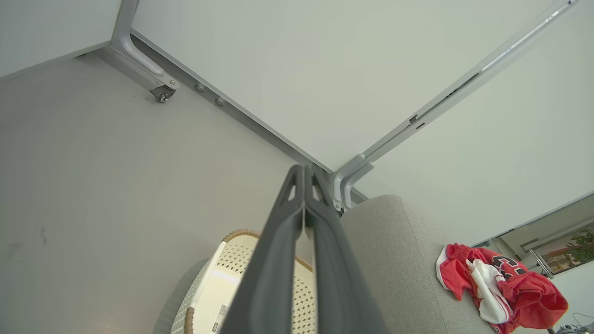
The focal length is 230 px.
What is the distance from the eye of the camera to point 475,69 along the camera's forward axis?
738 millimetres

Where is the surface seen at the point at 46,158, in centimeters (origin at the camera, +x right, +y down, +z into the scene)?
(-51.5, -0.4, 43.7)

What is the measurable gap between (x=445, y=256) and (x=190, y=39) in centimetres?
96.4

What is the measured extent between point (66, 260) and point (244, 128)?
660 millimetres

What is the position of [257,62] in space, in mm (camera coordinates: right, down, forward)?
(-132, -331, 758)

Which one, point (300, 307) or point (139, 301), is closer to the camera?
point (139, 301)

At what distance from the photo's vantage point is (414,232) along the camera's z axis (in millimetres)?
587

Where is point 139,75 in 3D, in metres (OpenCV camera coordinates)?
(-0.476, -0.259, 0.671)

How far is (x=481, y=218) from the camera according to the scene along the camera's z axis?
117.1 centimetres

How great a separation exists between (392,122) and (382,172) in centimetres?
25.7

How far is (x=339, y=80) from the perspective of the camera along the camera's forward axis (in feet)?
2.576

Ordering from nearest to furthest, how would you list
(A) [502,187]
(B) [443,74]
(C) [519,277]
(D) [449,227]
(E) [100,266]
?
(E) [100,266] < (C) [519,277] < (B) [443,74] < (A) [502,187] < (D) [449,227]

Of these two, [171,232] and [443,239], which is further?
[443,239]

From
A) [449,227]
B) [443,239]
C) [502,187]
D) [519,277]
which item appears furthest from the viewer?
[449,227]

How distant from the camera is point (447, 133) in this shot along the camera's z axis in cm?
88.6

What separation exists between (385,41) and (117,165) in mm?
820

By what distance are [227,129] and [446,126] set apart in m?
0.843

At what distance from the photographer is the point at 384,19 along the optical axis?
66.5 centimetres

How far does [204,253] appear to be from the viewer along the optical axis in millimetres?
539

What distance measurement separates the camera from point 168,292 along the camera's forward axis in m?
0.448

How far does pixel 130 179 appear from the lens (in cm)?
52.6

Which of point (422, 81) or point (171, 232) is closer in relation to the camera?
point (171, 232)

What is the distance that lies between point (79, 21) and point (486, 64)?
44.63 inches
